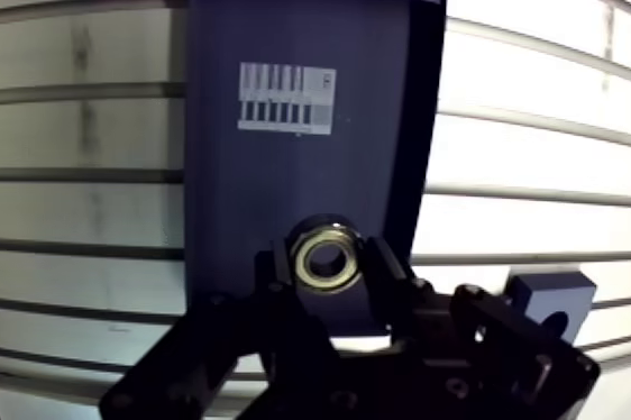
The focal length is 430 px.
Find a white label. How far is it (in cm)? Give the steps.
Pixel: (285, 90)
Edge pixels: (238, 95), (332, 101)
Apparent size = sqrt((332 - 238)^2 + (101 - 95)^2) = 94 px
Real size: about 5.0 cm
Distance from the camera = focal length * real size / apparent size = 430 * 5.0 / 94 = 22.9 cm
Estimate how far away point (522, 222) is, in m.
0.257
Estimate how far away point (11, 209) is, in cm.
24.9
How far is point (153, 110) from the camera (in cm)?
22.9
